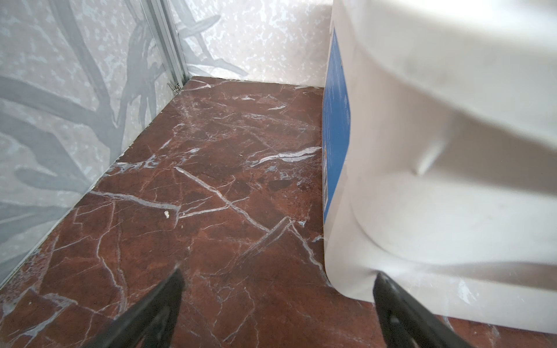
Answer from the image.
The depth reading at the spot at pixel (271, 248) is 18.0 cm.
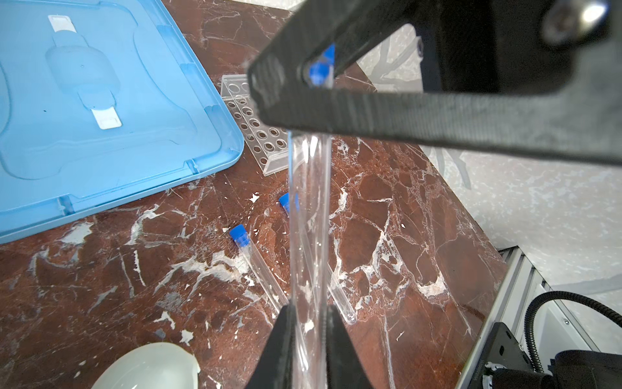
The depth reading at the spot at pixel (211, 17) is 39.3 cm.
